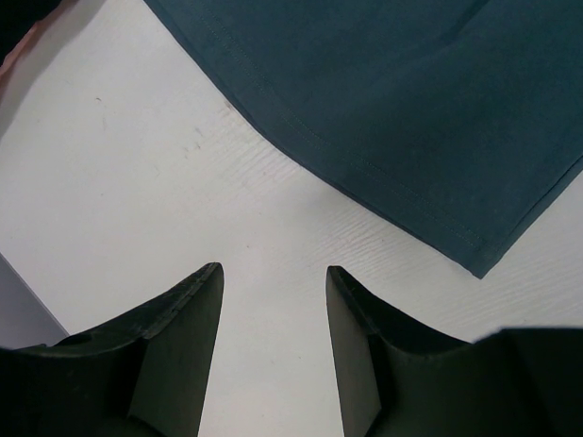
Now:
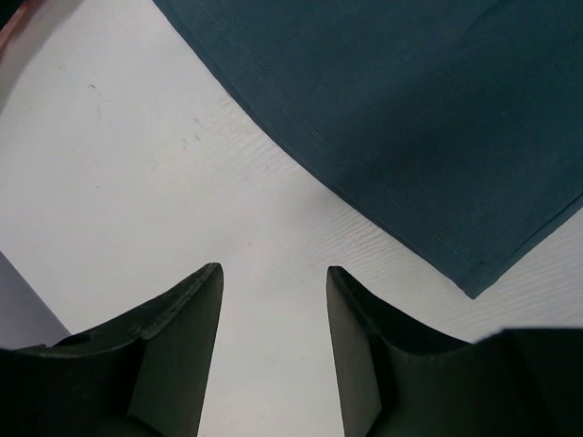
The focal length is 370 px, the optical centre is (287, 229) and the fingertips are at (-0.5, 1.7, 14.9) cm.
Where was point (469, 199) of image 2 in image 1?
[466, 184]
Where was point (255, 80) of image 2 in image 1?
[256, 91]
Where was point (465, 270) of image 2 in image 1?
[469, 251]
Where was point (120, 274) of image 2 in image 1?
[120, 277]
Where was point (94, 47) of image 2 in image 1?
[101, 63]
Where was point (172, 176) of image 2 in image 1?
[173, 183]
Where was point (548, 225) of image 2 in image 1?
[544, 198]
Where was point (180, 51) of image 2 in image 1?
[183, 65]
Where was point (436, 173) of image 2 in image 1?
[433, 163]
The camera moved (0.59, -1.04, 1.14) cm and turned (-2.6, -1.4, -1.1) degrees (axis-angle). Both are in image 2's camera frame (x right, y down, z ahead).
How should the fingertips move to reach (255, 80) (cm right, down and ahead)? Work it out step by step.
Same point in image 1: (256, 91)
Lens distortion: small, but the parallax is too slight for a reliable depth
Estimated depth ~ 22.1 cm
Right of the camera = (x - centre x) * depth / focal length = (255 - 287) * 22.1 / 370 = -1.9 cm
Down from the camera = (y - centre y) * depth / focal length = (80 - 229) * 22.1 / 370 = -8.9 cm
From the fingertips = (right, down, depth) - fingertips = (-1.9, -8.9, 22.1) - (-0.5, 1.7, 14.9) = (-1.4, -10.6, 7.2) cm
Is that point where the fingertips would close? no
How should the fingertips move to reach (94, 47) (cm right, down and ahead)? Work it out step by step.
Same point in image 1: (101, 63)
Lens distortion: small
Without the rotation = (101, 63) rotated by (2.6, 1.4, 1.1) degrees = (112, 41)
Disparity in x = 112 - 94 = 18 px
Pixels from centre = 112 - 287 = -175 px
Depth = (focal length * move right - pixels from centre * move ahead) / disparity = (370 * 0.59 - (-175) * 1.14) / 18 = (218.3 - (-199.5)) / 18 = 417.8 / 18 = 23.2 cm
Right of the camera ~ -12.3 cm
Down from the camera ~ -11.6 cm
From the fingertips = (right, down, depth) - fingertips = (-12.3, -11.6, 23.2) - (-0.5, 1.7, 14.9) = (-11.8, -13.3, 8.3) cm
Is that point where the fingertips would close? no
